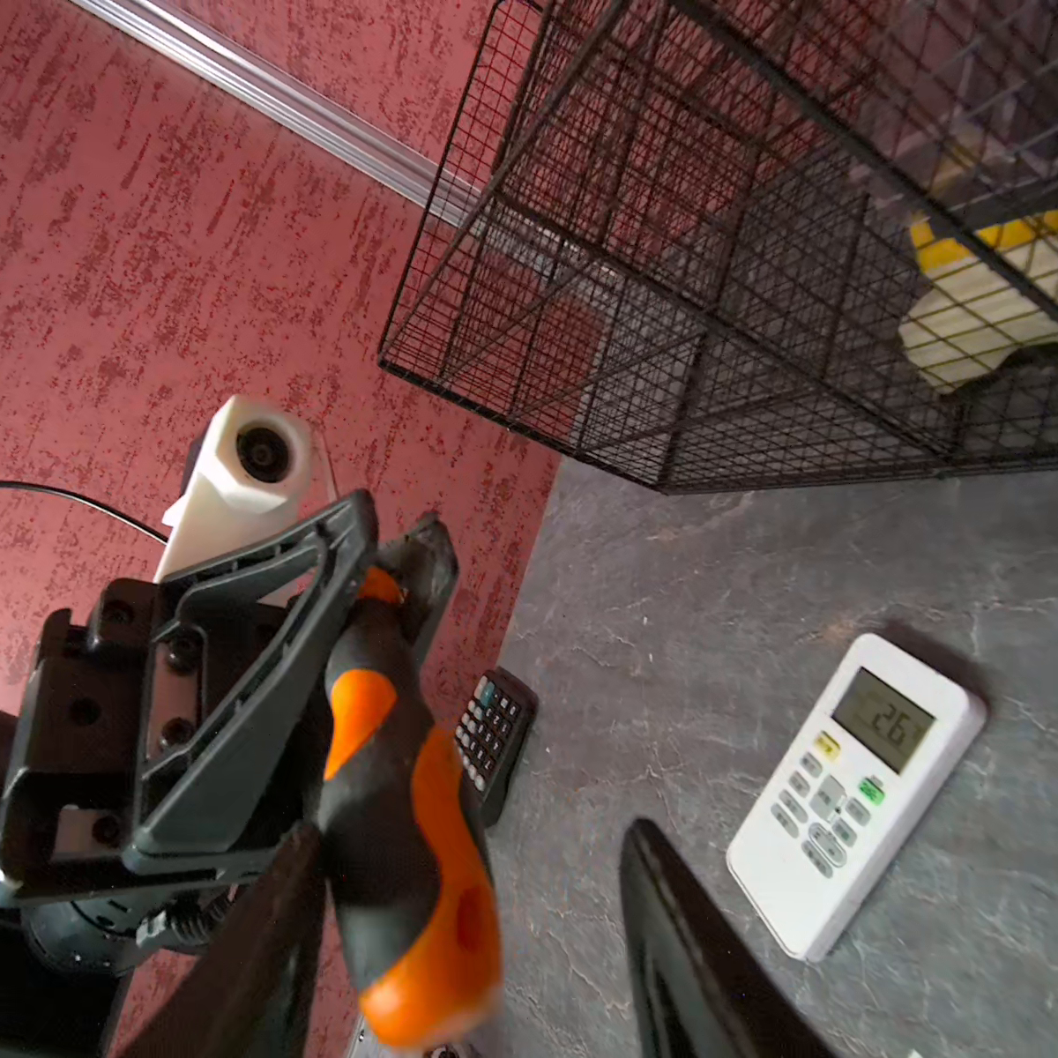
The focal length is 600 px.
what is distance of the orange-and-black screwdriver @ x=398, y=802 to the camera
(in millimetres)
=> 92
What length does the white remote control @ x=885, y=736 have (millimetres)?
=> 129
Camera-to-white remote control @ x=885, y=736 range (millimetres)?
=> 252
